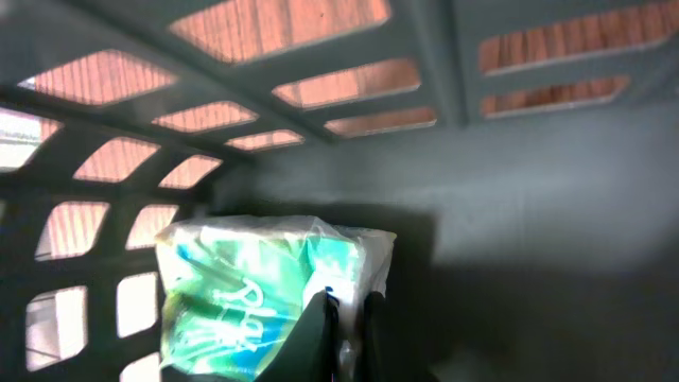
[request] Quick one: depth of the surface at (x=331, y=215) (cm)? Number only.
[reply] 11.4
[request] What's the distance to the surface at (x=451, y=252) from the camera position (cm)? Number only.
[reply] 10.1
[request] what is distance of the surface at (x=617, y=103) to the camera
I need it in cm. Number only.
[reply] 7.8
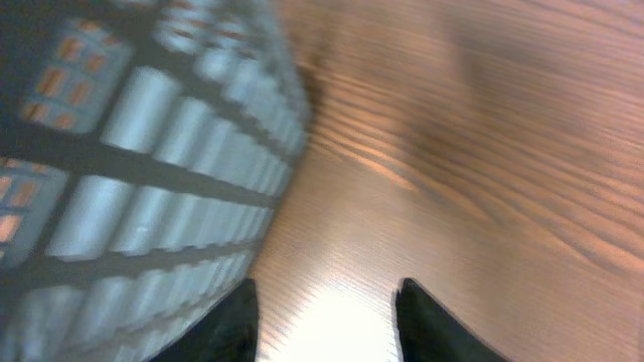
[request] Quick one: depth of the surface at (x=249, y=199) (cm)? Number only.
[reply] 22.2
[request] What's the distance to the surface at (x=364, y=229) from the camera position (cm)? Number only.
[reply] 28.8
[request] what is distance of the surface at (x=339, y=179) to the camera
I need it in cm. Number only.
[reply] 30.1
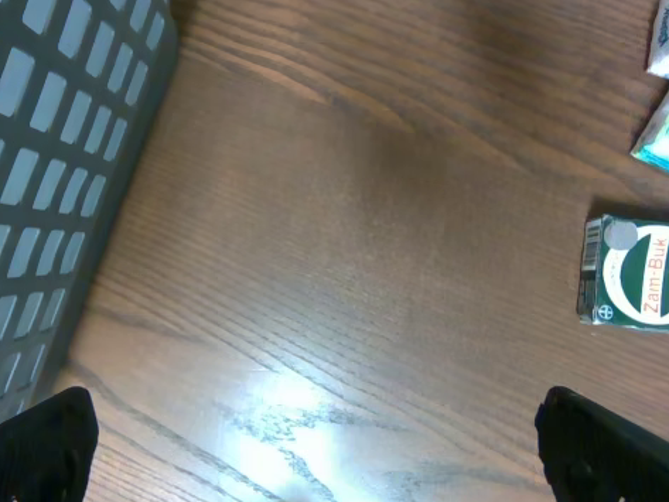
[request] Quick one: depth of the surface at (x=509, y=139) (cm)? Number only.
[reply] 30.0
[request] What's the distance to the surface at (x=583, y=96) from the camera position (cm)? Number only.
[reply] 29.8
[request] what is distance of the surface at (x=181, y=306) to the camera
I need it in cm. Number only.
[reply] 31.1
